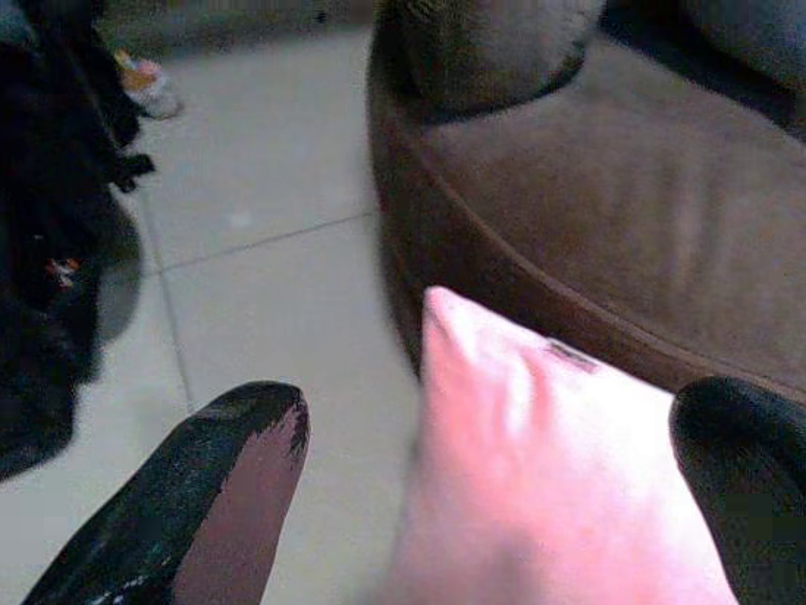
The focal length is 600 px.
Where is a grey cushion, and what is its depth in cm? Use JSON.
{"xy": [480, 55], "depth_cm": 34.8}
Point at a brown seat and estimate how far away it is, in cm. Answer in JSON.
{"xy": [630, 213], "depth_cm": 33.8}
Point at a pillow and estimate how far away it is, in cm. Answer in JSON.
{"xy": [555, 576], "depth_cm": 31.1}
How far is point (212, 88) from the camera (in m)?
0.990
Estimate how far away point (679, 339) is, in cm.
32.0
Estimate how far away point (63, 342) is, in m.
0.629
